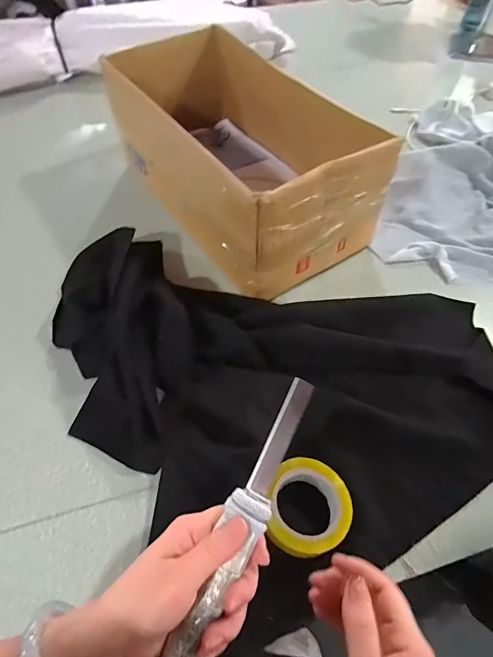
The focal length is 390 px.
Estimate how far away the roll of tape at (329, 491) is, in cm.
50.1
